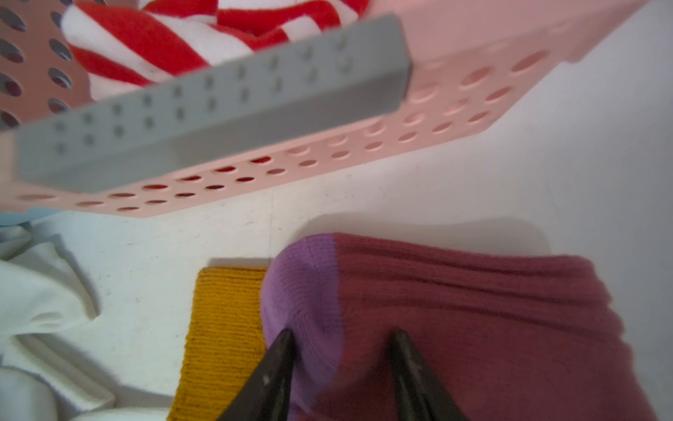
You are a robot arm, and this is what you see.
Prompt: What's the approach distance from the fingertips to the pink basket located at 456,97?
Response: About 2.0 centimetres along the axis.

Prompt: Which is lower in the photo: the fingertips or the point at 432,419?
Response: The point at 432,419 is lower in the photo.

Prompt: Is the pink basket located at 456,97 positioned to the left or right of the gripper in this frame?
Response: Looks like right.

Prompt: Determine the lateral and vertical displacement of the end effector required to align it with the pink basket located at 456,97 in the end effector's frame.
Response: It's 3.7 centimetres to the right and 8.4 centimetres up.

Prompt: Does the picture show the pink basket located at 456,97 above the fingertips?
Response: Yes.

